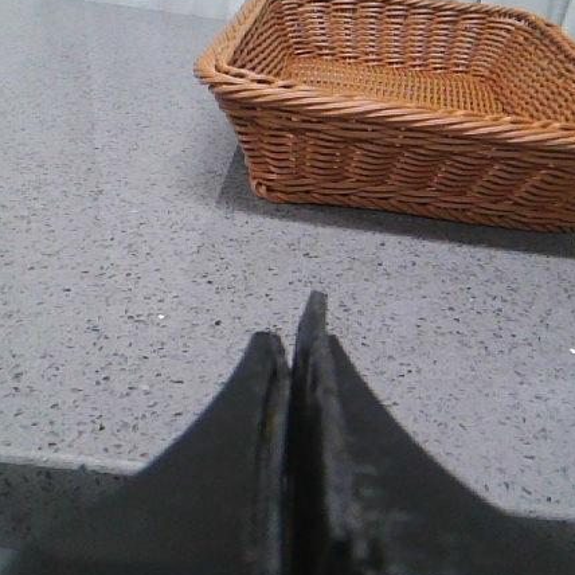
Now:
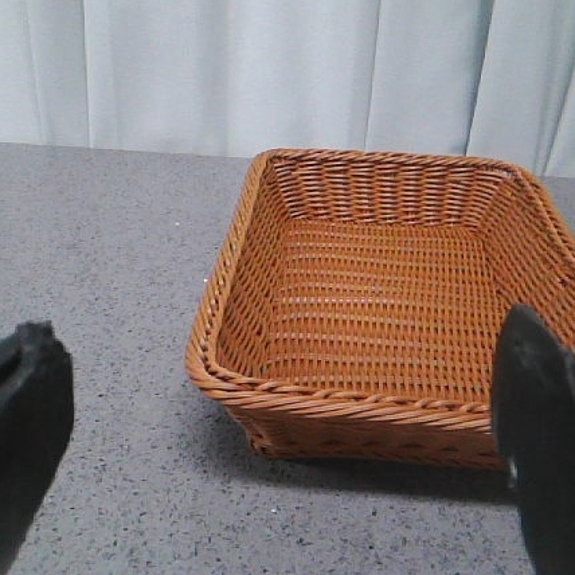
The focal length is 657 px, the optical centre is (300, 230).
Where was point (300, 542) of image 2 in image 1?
[306, 255]
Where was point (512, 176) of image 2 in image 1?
[525, 21]
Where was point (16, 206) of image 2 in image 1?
[7, 27]
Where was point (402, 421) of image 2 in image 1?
[423, 122]
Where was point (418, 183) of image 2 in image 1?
[428, 28]
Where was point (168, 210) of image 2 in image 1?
[166, 46]
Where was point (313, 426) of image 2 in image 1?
[326, 144]
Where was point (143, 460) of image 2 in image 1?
[142, 191]
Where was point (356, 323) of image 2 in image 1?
hidden
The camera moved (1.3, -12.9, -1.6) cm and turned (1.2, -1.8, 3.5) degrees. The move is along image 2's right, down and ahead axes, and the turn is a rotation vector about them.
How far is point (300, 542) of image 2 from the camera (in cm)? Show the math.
In image 1: (306, 255)
Lens distortion: small
Without the rotation = (306, 255) rotated by (-1.2, 1.8, -3.5) degrees = (329, 268)
Shift in y = 268 - 542 = -274 px
Pixels from centre = 268 - 230 = 38 px
Depth = (focal length · move down - pixels from centre · move ahead) / shift = (657 · (-12.9) - 38 · (-1.6)) / (-274) = (-8475.3 - (-60.8)) / (-274) = -8414.5 / (-274) = 30.7 cm
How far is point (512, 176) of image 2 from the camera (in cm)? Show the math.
In image 1: (525, 21)
Lens distortion: small
Without the rotation = (525, 21) rotated by (-1.2, 1.8, -3.5) degrees = (534, 20)
Shift in y = 20 - 176 = -156 px
Pixels from centre = 20 - 230 = -210 px
Depth = (focal length · move down - pixels from centre · move ahead) / shift = (657 · (-12.9) - (-210) · (-1.6)) / (-156) = (-8475.3 - 336) / (-156) = -8811.3 / (-156) = 56.5 cm
